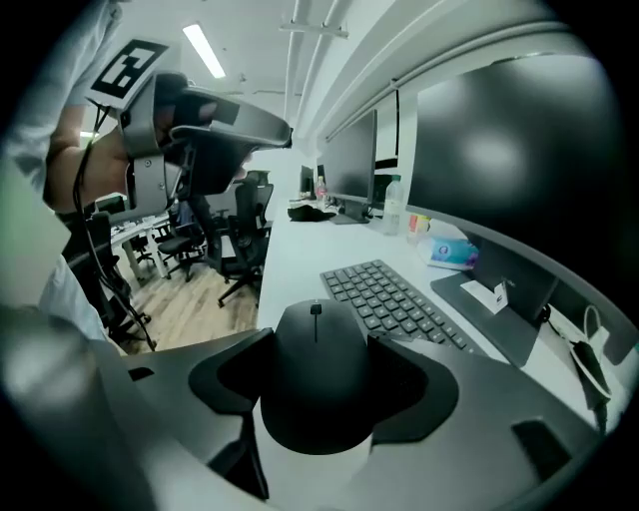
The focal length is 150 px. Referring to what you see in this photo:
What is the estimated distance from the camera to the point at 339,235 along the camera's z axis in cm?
52.5

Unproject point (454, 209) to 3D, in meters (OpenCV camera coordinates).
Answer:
(0.256, -0.090, 0.220)

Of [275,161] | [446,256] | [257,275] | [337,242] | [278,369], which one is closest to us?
[278,369]

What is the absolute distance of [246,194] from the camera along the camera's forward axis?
93.2 centimetres

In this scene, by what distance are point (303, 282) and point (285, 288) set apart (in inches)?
1.34

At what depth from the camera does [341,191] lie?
0.68m

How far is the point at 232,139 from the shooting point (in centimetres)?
10.0

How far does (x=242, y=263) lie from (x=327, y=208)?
0.76 metres

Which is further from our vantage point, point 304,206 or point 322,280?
point 304,206

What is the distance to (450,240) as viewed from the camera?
0.940ft

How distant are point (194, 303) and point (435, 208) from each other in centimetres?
178.1

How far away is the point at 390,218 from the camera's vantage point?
49.5 cm

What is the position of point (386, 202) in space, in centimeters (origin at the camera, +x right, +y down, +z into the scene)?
(24.1, -19.4, 48.9)

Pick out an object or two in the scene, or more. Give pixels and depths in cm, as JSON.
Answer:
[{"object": "black mouse", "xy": [319, 389], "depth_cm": 6.1}]

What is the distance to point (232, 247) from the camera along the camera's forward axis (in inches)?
38.05

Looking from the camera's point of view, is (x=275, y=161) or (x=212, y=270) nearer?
(x=212, y=270)

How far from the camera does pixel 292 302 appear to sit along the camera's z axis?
0.715 ft

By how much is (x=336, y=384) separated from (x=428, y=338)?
134 millimetres
